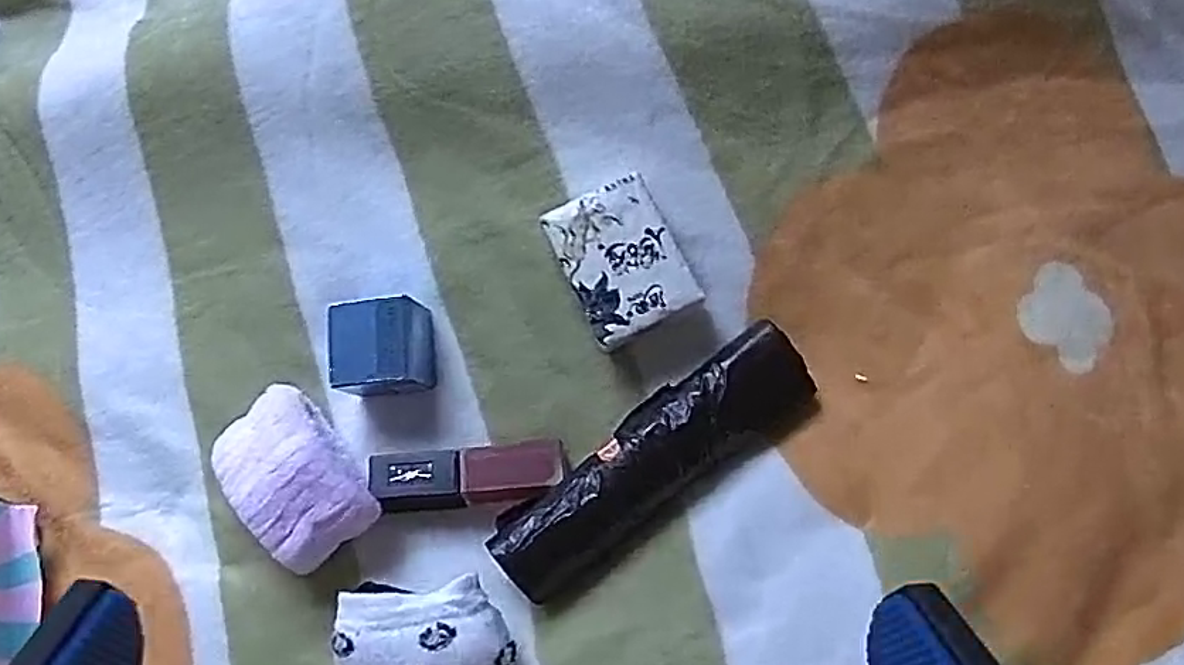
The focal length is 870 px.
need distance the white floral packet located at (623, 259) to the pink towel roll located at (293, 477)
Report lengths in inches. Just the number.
6.2
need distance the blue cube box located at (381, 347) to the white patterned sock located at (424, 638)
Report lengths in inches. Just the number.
4.7
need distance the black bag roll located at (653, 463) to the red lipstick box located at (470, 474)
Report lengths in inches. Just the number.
2.8
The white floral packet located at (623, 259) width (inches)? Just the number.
1.8
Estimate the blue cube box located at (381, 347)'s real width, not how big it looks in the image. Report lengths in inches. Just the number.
1.8
